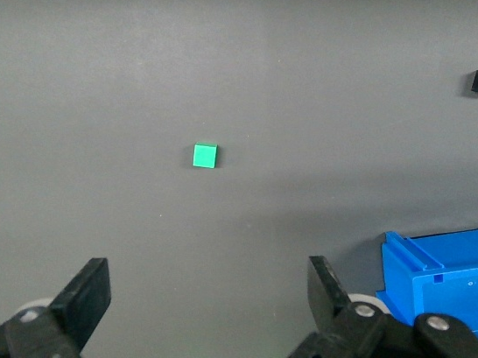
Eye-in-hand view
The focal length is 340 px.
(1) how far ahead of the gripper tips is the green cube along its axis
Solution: about 410 mm
